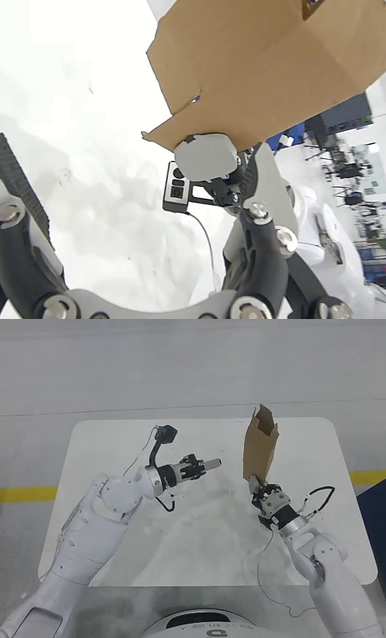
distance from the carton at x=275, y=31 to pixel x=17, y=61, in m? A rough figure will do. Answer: ~0.27 m
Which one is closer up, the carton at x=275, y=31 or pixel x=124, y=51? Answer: the carton at x=275, y=31
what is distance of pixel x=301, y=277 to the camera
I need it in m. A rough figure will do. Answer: ~0.09 m
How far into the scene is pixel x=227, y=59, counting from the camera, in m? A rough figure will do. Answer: ~0.17 m
